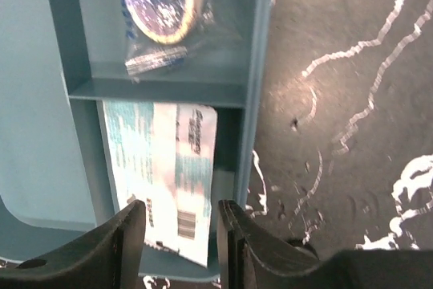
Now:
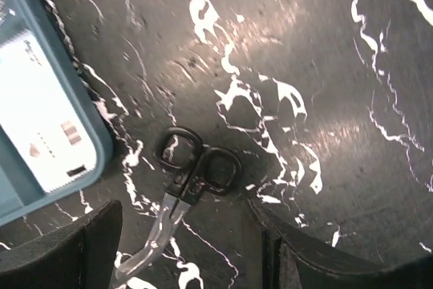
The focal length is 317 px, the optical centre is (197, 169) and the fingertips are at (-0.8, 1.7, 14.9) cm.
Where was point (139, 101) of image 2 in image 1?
[285, 210]
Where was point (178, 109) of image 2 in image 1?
[318, 234]
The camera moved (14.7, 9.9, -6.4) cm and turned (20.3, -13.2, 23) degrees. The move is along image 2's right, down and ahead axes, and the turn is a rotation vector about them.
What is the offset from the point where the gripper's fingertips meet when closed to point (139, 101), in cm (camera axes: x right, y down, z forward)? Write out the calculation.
In image 1: (285, 210)
Lens distortion: small
Without the rotation = (285, 210) rotated by (-20.3, 13.2, -23) degrees = (420, 279)
Parallax in x = 420 − 139 = 281 px
Pixels from centre = 420 − 197 = 223 px
Depth = (focal length × move right − pixels from centre × move ahead) ÷ parallax = (317 × 14.7 − 223 × (-6.4)) ÷ 281 = (4659.9 − (-1427.2)) ÷ 281 = 6087.1 ÷ 281 = 21.7 cm
Right of the camera = (x − centre x) × depth ÷ focal length = (139 − 197) × 21.7 ÷ 317 = -4.0 cm
Down from the camera = (y − centre y) × depth ÷ focal length = (101 − 169) × 21.7 ÷ 317 = -4.7 cm
Offset = (right, down, depth) − fingertips = (-4.0, -4.7, 21.7) − (-0.8, 1.7, 14.9) = (-3.2, -6.4, 6.8) cm
Between the fingers? no
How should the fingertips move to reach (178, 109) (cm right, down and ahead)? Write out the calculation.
In image 1: (318, 234)
Lens distortion: small
Without the rotation = (318, 234) rotated by (-20.3, 13.2, -23) degrees = (481, 294)
Parallax in x = 481 − 178 = 303 px
Pixels from centre = 481 − 197 = 284 px
Depth = (focal length × move right − pixels from centre × move ahead) ÷ parallax = (317 × 14.7 − 284 × (-6.4)) ÷ 303 = (4659.9 − (-1817.6)) ÷ 303 = 6477.5 ÷ 303 = 21.4 cm
Right of the camera = (x − centre x) × depth ÷ focal length = (178 − 197) × 21.4 ÷ 317 = -1.3 cm
Down from the camera = (y − centre y) × depth ÷ focal length = (109 − 169) × 21.4 ÷ 317 = -4.1 cm
Offset = (right, down, depth) − fingertips = (-1.3, -4.1, 21.4) − (-0.8, 1.7, 14.9) = (-0.5, -5.8, 6.5) cm
Between the fingers? no
